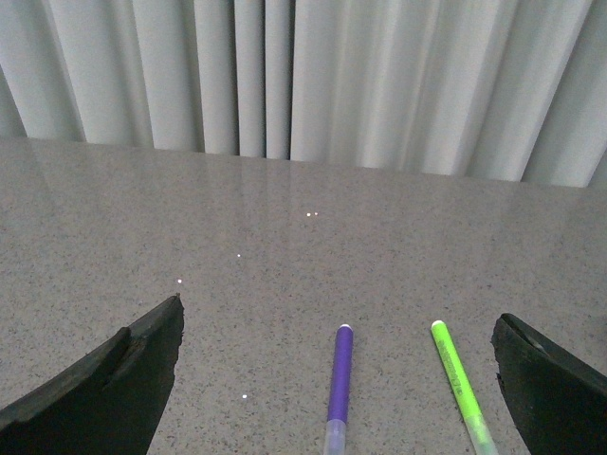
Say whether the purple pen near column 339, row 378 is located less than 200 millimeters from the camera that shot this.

no

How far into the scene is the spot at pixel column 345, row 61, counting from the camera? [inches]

25.4 inches

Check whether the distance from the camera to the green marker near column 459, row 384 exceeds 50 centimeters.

no

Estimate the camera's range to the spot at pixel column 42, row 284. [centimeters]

41.5 centimeters

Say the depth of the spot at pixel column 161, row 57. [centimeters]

63.9 centimeters

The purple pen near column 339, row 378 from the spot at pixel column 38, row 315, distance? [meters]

0.305 meters

